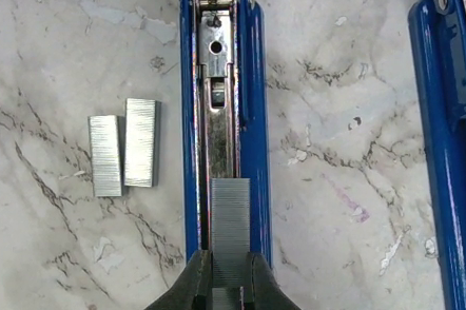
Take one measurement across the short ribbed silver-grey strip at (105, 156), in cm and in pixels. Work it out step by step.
Physical span ≈ 3.3 cm
Endpoints: (103, 115), (108, 196)
Span in pixels = √((108 − 103)² + (196 − 115)²) = 81 px
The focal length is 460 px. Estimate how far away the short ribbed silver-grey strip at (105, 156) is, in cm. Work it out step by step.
Depth = focal length × physical span / span in pixels = 460 × 3.3 / 81 = 18.7 cm
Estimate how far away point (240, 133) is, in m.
0.166
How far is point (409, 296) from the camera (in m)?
0.194
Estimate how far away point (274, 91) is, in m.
0.185
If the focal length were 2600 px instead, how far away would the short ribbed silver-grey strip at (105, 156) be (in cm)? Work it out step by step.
Depth = focal length × physical span / span in pixels = 2600 × 3.3 / 81 = 105.9 cm
